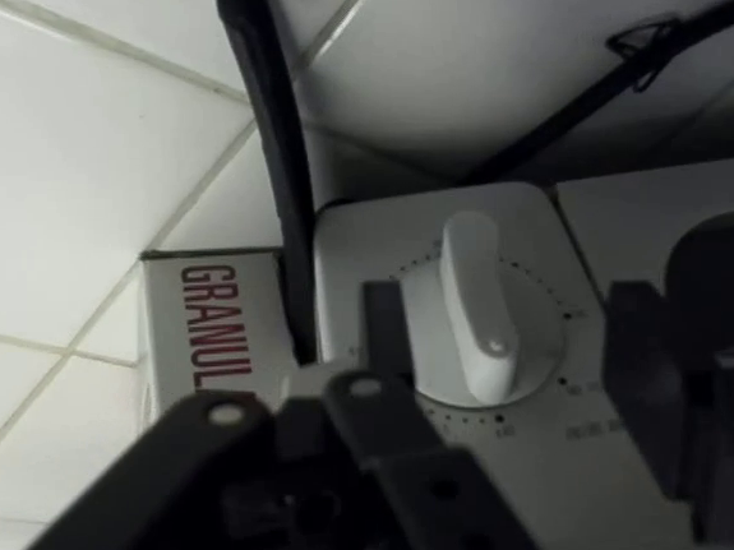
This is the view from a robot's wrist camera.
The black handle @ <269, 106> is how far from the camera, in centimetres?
21.0 cm
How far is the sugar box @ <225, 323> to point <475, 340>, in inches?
3.4 in
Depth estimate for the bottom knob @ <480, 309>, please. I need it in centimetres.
19.6 cm
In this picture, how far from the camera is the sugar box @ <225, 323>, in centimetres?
25.3 cm
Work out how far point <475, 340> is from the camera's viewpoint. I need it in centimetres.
19.2 cm
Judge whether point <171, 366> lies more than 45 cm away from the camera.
no
